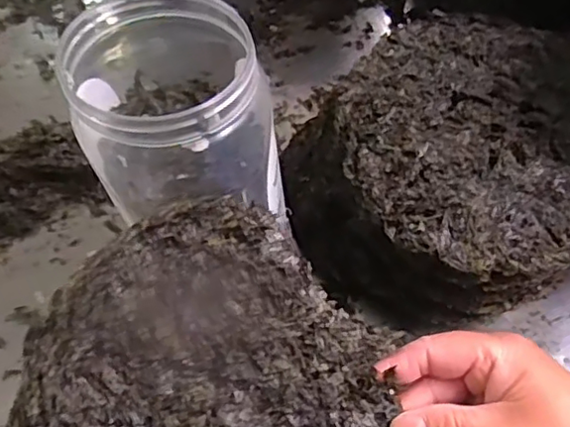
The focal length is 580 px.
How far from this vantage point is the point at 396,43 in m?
0.49

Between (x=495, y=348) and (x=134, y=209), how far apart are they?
0.25m

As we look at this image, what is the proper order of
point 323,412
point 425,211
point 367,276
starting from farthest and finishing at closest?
point 367,276
point 425,211
point 323,412

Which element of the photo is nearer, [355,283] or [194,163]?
[194,163]

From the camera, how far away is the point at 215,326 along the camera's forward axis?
256mm

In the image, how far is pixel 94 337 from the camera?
25.3cm

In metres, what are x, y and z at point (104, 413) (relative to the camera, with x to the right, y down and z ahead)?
(-0.074, 0.084, 0.246)

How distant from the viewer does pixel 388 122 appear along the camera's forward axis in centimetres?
43.1

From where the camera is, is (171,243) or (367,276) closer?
(171,243)

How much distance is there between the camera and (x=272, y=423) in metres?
0.25

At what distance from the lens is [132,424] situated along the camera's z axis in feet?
0.80

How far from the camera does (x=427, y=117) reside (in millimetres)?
426

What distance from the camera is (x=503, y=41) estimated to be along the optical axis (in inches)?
17.49

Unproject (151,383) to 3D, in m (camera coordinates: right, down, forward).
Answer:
(-0.056, 0.072, 0.249)

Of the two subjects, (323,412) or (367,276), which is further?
(367,276)

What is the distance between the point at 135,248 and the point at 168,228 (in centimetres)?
1.6

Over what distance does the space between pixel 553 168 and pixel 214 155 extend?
0.23m

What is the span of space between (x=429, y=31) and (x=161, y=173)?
0.804 feet

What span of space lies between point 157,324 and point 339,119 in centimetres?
25.5

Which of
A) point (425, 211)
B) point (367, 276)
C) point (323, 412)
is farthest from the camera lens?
point (367, 276)

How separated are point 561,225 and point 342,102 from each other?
7.45 inches

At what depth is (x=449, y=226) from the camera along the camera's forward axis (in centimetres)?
38.6

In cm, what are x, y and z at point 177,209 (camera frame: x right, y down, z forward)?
(-4.5, 0.0, 26.9)
